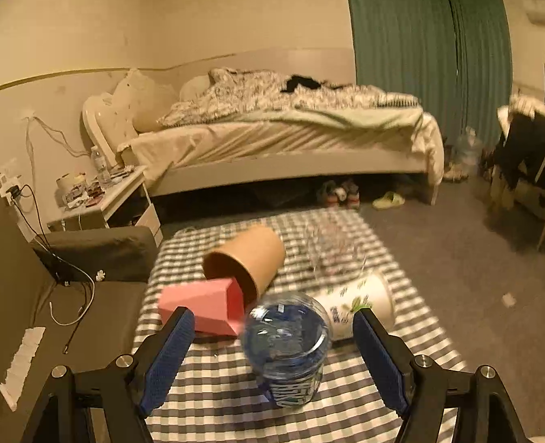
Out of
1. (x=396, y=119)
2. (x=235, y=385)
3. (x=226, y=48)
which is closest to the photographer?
(x=235, y=385)

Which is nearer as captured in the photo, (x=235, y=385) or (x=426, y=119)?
(x=235, y=385)

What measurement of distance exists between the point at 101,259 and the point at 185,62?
8.266 ft

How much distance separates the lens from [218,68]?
1.697m

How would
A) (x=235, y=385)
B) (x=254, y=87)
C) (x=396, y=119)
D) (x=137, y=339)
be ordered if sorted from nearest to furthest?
1. (x=235, y=385)
2. (x=137, y=339)
3. (x=396, y=119)
4. (x=254, y=87)

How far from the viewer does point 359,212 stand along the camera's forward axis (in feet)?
4.846

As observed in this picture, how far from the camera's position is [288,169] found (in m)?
1.355

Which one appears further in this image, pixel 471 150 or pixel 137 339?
pixel 471 150

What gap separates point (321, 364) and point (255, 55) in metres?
2.885

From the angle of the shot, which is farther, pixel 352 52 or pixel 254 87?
pixel 352 52

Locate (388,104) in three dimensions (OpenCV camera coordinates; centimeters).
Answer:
(66.4, -69.7, 122.4)

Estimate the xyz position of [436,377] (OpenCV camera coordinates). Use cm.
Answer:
(5.5, 5.0, 5.7)

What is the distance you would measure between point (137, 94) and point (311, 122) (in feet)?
4.604

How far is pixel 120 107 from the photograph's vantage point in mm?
1326

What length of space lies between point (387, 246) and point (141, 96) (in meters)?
2.056

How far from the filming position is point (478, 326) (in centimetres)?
68.5

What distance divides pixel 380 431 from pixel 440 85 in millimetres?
3747

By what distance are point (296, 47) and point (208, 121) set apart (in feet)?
5.821

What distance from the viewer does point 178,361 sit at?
0.275ft

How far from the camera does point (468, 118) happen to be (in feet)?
7.931

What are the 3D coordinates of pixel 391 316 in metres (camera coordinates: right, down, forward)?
(0.125, 0.096, 0.224)

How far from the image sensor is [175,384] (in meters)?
0.220

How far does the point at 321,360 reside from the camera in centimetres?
15.7
